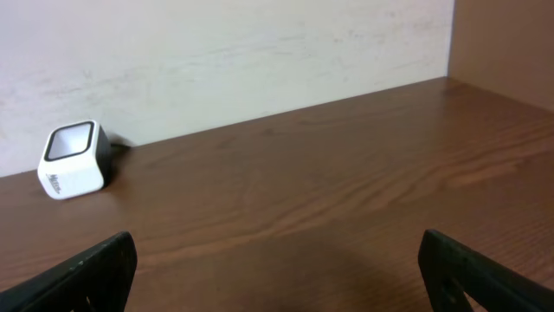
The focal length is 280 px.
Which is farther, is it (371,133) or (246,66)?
(246,66)

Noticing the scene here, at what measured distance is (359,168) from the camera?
40.4 centimetres

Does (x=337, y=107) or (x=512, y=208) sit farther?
(x=337, y=107)

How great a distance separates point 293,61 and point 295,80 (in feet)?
0.124

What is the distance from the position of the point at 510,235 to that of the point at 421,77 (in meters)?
0.473

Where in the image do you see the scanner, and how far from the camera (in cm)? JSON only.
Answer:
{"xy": [74, 160], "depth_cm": 44.1}

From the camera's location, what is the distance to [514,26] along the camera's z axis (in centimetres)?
48.1

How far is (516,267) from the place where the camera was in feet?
0.800

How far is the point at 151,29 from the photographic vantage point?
1.639 ft

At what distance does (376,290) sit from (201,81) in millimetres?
475

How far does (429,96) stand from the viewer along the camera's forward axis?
578 mm

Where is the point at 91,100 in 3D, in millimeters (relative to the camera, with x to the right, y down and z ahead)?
(-353, -105, 536)

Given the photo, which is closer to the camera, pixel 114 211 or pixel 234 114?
pixel 114 211

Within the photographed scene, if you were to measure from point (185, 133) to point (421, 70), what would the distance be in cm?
55.2

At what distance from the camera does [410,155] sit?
0.412 metres

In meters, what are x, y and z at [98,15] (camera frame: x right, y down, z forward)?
(-0.301, -0.238, 0.474)

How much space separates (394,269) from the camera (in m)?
0.260

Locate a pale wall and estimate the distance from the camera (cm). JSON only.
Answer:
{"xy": [226, 52], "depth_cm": 54.3}

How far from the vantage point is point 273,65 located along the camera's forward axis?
57.4 cm
